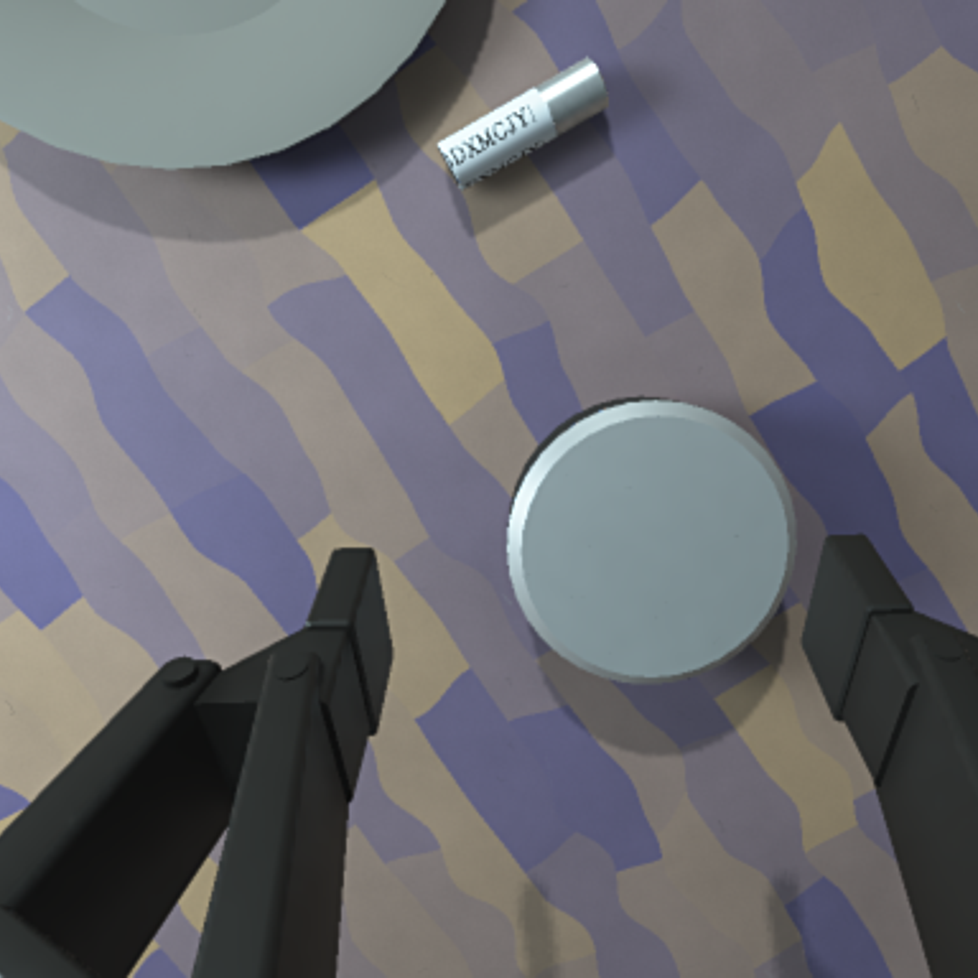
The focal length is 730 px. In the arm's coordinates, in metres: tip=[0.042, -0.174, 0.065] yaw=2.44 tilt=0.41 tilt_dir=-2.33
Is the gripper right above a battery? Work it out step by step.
Battery: at (525, 123)
Spot straight below the gripper: (570, 513)
Gap right in the picture ≈ -0.009 m
Gap up in the picture ≈ 0.110 m
Picture right, in the arm's axes = (cos(yaw), sin(yaw)) = (cos(2.44), sin(2.44)) = (-0.764, 0.645)
Picture up, in the arm's axes = (-sin(yaw), cos(yaw)) = (-0.645, -0.764)
Move = gap right * picture right + gap up * picture up = -0.009 * (-0.764, 0.645) + 0.110 * (-0.645, -0.764) = (-0.064, -0.090) m
Goal = tip + move = (0.042, -0.174) + (-0.064, -0.090) = (-0.022, -0.264) m
Distance to move = sqrt((-0.064)^2 + (-0.090)^2) = 0.110 m
Lined up (within 0.02 m)? 0.110 >= 0.02, so no
